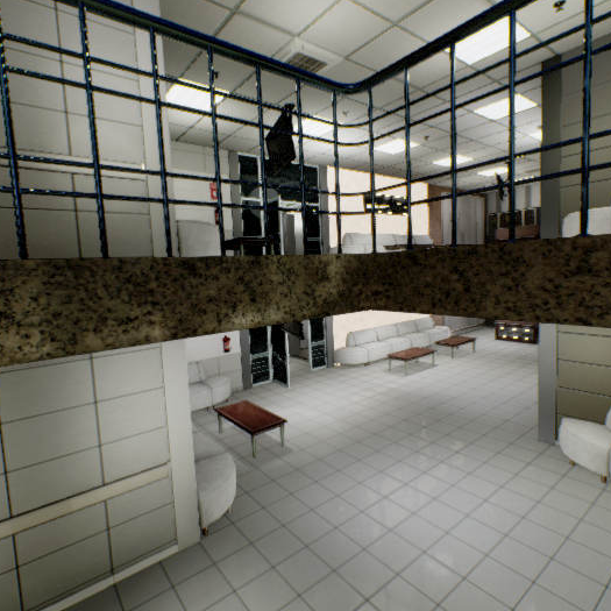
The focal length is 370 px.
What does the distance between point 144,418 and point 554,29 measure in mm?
7877

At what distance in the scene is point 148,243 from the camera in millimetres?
4265

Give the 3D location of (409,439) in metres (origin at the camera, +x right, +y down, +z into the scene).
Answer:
(2.04, 2.63, 7.40)

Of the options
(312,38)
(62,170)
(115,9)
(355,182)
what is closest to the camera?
(115,9)

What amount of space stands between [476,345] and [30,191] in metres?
16.3

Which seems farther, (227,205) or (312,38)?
(312,38)

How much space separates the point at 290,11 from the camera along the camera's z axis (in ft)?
15.9

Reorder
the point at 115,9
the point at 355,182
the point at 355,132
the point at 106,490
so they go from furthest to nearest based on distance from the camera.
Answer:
the point at 355,182, the point at 355,132, the point at 106,490, the point at 115,9

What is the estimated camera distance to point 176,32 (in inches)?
60.4

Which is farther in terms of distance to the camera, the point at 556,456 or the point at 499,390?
the point at 499,390

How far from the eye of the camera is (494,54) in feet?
20.2

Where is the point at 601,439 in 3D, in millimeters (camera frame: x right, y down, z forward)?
(4537, 2052, 5816)

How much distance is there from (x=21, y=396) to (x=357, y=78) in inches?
273

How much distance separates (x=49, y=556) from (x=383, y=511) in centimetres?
402

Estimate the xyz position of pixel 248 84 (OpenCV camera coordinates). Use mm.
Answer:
(-1032, -3989, 6672)

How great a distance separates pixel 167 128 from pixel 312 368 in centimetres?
944

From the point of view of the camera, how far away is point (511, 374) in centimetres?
1130

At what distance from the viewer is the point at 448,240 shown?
55.7 feet

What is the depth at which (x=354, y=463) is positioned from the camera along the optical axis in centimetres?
656

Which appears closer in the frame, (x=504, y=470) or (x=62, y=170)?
(x=62, y=170)

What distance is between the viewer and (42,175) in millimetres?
3613

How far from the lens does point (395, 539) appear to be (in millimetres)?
4724

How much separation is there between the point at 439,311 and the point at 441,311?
0.04ft
